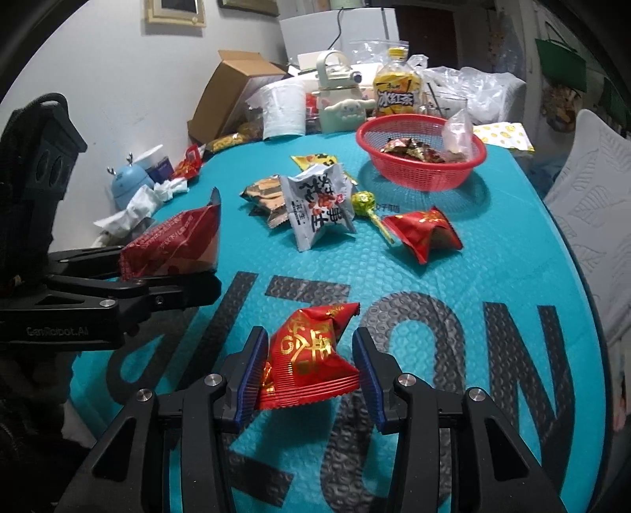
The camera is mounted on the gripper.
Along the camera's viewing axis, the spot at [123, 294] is 8.5 cm out.
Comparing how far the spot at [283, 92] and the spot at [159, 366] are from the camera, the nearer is the spot at [159, 366].
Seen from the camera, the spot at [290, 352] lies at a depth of 10.6 cm.
